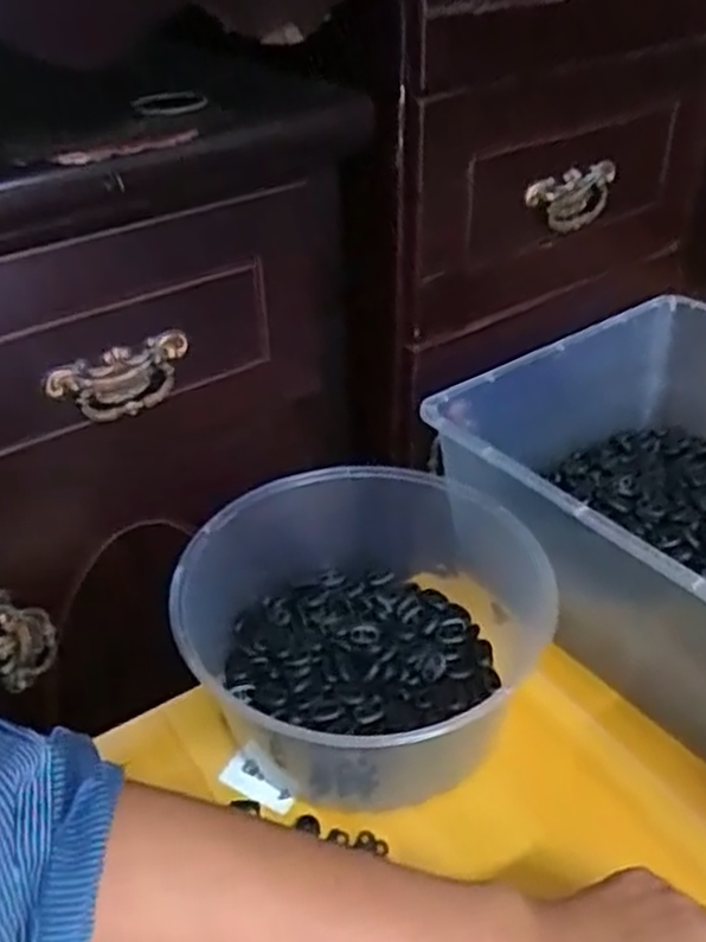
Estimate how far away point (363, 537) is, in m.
0.519
